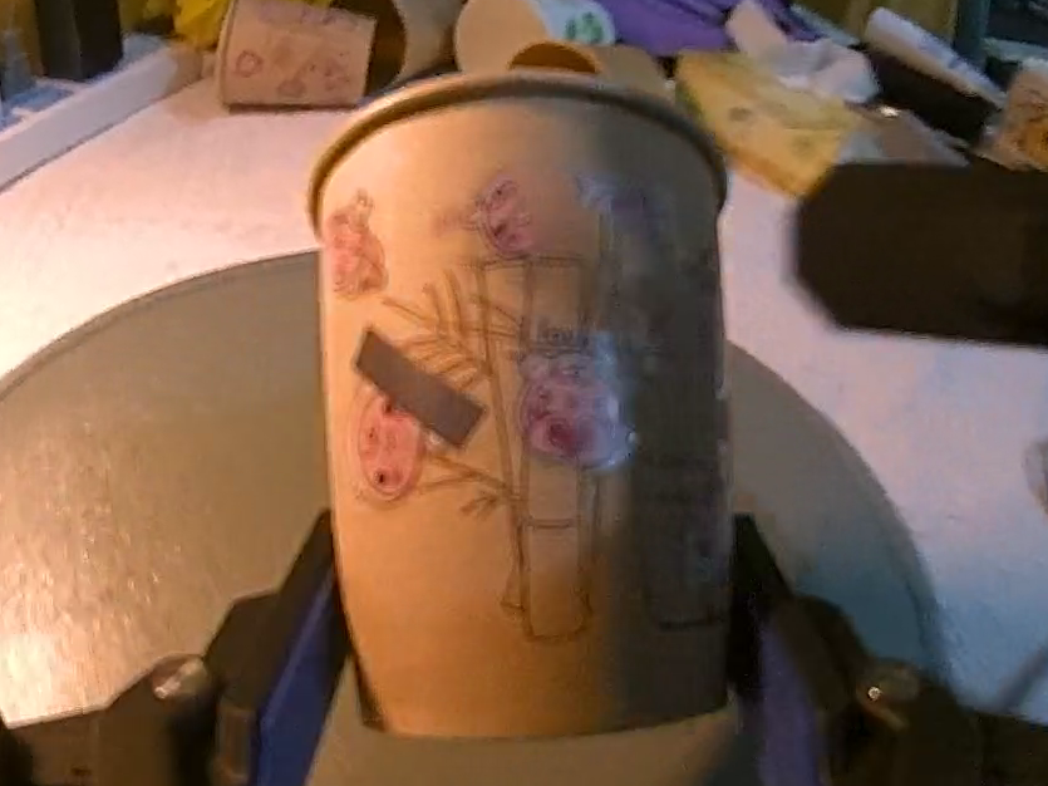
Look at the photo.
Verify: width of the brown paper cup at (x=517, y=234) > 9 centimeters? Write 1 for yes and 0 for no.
0
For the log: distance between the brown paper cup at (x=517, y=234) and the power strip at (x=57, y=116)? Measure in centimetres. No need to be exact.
39
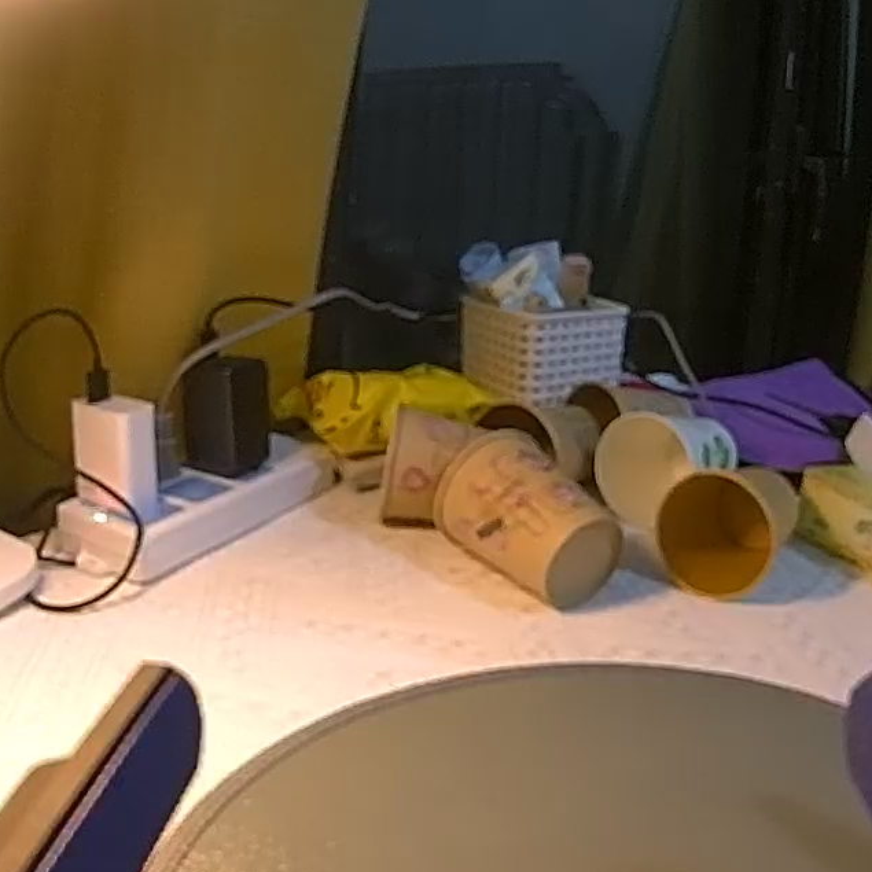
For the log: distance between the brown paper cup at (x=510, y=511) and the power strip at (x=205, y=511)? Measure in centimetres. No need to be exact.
17
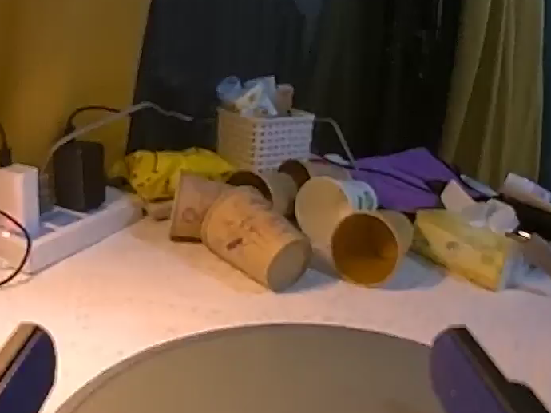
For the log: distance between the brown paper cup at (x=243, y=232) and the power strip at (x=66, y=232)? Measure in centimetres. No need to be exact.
17
